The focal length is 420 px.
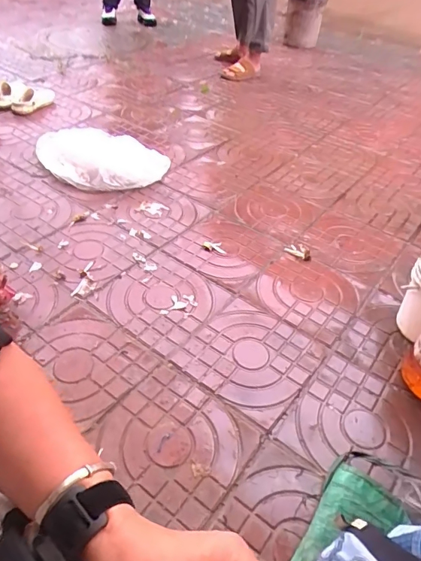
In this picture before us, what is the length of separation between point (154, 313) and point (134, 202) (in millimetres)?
518

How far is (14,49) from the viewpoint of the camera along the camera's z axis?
223.7 cm

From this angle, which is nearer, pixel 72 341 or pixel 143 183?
pixel 72 341

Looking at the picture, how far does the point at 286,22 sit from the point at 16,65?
1359 millimetres

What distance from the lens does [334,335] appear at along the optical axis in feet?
3.803

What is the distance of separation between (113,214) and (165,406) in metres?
0.742

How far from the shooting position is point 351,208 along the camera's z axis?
5.103 ft

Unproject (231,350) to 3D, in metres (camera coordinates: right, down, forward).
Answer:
(0.054, 0.184, 1.100)

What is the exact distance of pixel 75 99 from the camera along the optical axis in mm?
1950

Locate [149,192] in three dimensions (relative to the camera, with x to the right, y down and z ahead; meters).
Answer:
(-0.228, -0.325, 1.559)

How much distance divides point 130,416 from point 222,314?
38.3cm

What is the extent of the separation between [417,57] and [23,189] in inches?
76.35

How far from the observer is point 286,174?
1.689 meters

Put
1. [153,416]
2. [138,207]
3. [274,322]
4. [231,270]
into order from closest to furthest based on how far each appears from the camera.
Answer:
[153,416] → [274,322] → [231,270] → [138,207]

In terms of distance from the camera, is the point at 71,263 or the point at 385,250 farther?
the point at 385,250

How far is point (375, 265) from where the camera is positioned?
4.449 feet

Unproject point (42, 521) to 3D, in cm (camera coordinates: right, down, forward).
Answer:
(-11.8, 17.0, 29.6)

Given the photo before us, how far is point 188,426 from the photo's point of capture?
37.17 inches

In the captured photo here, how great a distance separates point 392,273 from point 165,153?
3.253 ft

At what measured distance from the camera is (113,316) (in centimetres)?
115.0

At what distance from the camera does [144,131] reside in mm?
1809

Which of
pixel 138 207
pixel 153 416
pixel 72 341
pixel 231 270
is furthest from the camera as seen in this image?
pixel 138 207

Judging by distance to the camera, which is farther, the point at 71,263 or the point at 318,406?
the point at 71,263
